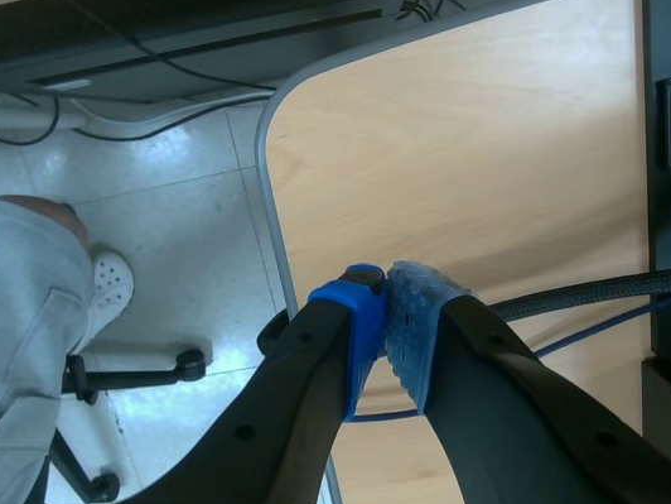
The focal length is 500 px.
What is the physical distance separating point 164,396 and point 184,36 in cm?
95.2

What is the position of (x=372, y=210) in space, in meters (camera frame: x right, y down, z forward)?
(0.024, -0.027, 0.324)

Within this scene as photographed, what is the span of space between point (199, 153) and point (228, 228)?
0.174 metres

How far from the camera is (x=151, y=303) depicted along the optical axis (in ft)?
3.866

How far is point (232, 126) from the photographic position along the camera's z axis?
3.540 ft

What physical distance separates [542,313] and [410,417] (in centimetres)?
11.9

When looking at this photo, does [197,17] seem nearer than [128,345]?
Yes

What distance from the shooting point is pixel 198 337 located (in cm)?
118.9

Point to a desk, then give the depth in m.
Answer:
[463, 156], 0.314 m

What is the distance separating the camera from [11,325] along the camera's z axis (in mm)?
590

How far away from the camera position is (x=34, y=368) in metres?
0.617

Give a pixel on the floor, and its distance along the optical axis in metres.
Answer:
(187, 231), 1.135 metres

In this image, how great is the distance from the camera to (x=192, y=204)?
3.673 ft

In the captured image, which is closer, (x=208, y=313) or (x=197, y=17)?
(x=197, y=17)

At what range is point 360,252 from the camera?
1.086 feet

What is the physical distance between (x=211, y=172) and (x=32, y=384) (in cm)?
60.1

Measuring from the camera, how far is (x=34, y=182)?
1.131m

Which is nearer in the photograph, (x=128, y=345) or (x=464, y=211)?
(x=464, y=211)

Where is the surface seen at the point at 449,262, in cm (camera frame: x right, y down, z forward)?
(7.6, 0.7, 33.0)
